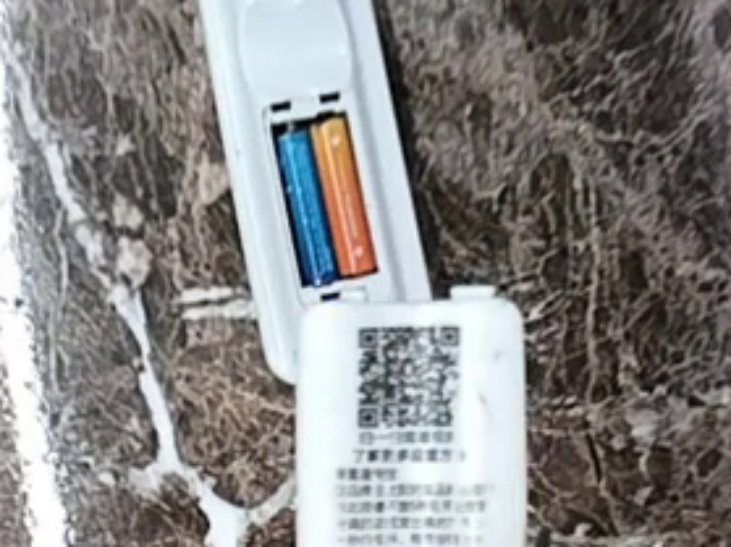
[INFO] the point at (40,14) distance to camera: 0.253 m
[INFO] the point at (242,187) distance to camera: 0.243 m
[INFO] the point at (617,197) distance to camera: 0.269 m
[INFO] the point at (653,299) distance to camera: 0.271 m
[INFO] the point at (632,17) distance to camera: 0.267 m
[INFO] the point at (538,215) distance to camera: 0.267 m
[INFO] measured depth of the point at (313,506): 0.092 m
